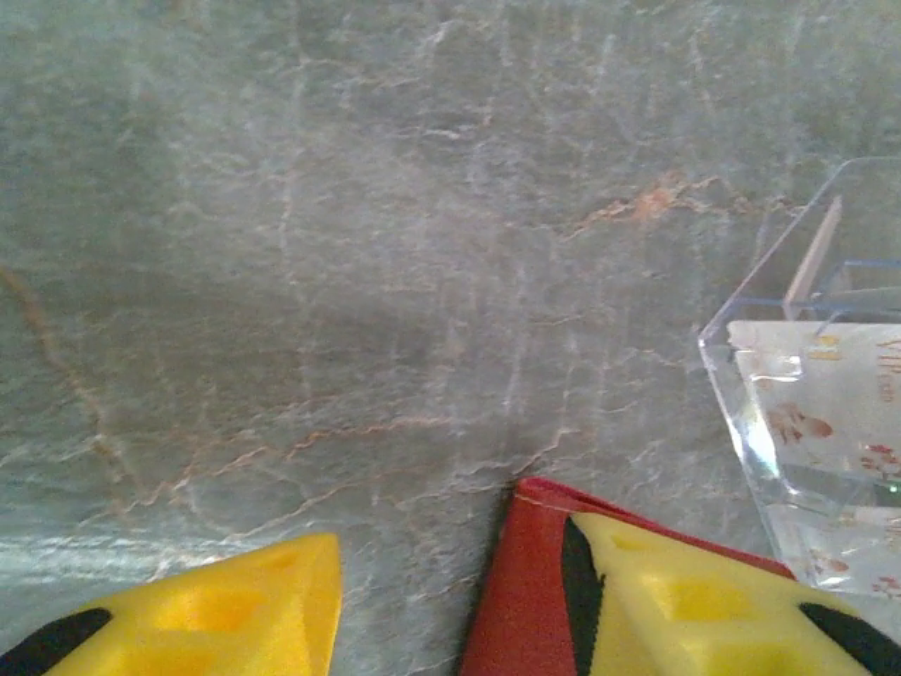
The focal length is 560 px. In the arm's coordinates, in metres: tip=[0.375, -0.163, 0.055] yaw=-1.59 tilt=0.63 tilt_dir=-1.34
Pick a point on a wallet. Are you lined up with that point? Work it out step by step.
Wallet: at (515, 592)
Going straight down, the gripper lands at: (347, 448)
Gap right in the picture ≈ 0.038 m
Gap up in the picture ≈ -0.048 m
Picture right, in the arm's axes = (cos(yaw), sin(yaw)) = (cos(-1.59), sin(-1.59)) = (-0.019, -1.000)
Picture up, in the arm's axes = (-sin(yaw), cos(yaw)) = (1.000, -0.019)
Move = gap right × picture right + gap up × picture up = 0.038 × (-0.019, -1.000) + (-0.048) × (1.000, -0.019) = (-0.049, -0.037) m
Goal = tip + move = (0.375, -0.163) + (-0.049, -0.037) = (0.326, -0.200) m
Length of the move = √((-0.049)² + (-0.037)²) = 0.061 m
Lined up (within 0.02 m)? 0.061 ≥ 0.02, so no
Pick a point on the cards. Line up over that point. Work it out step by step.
Cards: at (831, 410)
Going straight down, the gripper lands at: (347, 448)
Gap right in the picture ≈ 0.172 m
Gap up in the picture ≈ -0.026 m, ignoring height (the point only appears above the landing spot because of the viewpoint)
Picture right, in the arm's axes = (cos(yaw), sin(yaw)) = (cos(-1.59), sin(-1.59)) = (-0.019, -1.000)
Picture up, in the arm's axes = (-sin(yaw), cos(yaw)) = (1.000, -0.019)
Move = gap right × picture right + gap up × picture up = 0.172 × (-0.019, -1.000) + (-0.026) × (1.000, -0.019) = (-0.029, -0.172) m
Goal = tip + move = (0.375, -0.163) + (-0.029, -0.172) = (0.346, -0.335) m
Length of the move = √((-0.029)² + (-0.172)²) = 0.174 m
Lined up before moving (within 0.02 m)? 0.174 ≥ 0.02, so no
